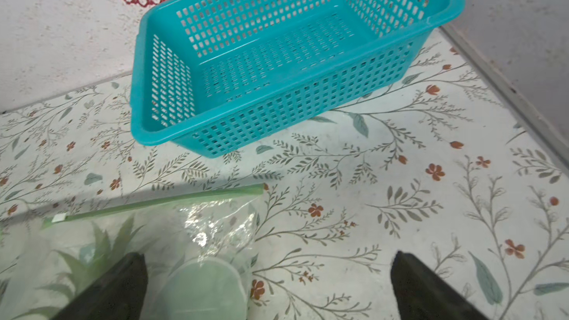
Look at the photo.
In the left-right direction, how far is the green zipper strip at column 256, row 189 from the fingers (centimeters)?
1.6 centimeters to the left
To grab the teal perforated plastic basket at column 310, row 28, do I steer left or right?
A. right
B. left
A
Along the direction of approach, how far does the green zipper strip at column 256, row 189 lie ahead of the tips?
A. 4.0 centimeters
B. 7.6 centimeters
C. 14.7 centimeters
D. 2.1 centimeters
C
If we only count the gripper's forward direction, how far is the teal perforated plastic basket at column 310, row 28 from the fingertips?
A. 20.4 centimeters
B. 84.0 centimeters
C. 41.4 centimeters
C
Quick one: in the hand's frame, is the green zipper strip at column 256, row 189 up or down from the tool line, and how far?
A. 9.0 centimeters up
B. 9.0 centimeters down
B
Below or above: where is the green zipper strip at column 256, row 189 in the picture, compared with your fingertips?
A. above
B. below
A
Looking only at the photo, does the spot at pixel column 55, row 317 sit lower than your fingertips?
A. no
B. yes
B
